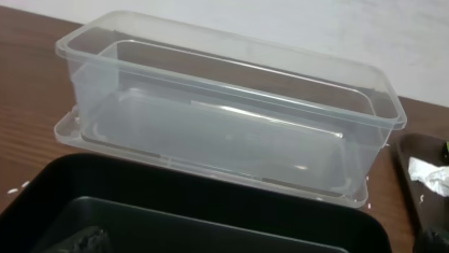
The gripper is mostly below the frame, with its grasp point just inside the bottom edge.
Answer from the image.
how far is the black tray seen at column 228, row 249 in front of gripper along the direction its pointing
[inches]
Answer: 5
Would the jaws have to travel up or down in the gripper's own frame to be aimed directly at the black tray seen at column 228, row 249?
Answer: down
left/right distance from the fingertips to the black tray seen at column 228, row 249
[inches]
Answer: left 1
